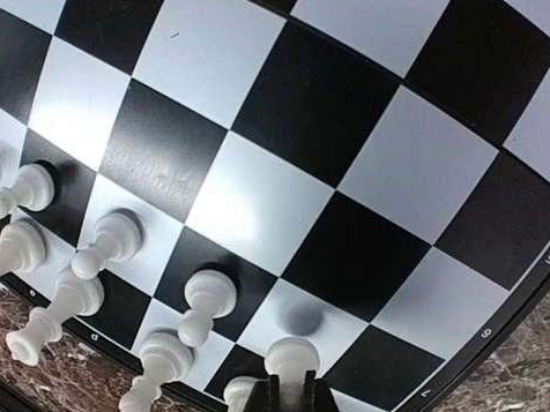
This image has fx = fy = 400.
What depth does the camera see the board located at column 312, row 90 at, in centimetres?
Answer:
9.3 cm.
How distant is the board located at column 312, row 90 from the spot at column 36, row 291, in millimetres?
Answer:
130 mm.
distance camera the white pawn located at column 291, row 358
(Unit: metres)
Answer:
0.109 m.
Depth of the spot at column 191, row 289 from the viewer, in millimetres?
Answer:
113 mm.
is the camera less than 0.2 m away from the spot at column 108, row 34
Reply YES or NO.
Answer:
YES.
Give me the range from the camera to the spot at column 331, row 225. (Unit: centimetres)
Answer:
10.5 cm.
